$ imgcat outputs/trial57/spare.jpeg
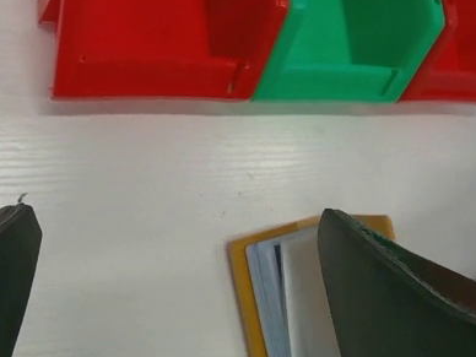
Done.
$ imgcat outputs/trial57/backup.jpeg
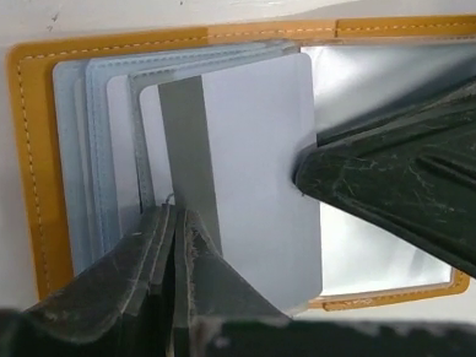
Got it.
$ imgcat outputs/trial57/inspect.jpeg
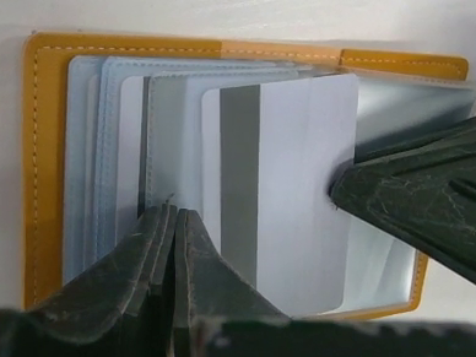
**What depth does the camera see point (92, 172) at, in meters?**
About 0.141m

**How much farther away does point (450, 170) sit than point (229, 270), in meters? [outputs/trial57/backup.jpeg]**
About 0.055m

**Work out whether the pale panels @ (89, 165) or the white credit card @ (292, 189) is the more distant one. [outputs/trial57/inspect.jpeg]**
The white credit card

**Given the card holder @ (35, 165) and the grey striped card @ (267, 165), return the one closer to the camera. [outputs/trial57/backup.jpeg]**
The card holder

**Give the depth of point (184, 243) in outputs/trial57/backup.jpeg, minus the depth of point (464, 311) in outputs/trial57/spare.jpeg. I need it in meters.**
0.030m

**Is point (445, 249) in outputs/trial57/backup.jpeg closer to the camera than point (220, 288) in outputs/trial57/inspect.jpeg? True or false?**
False

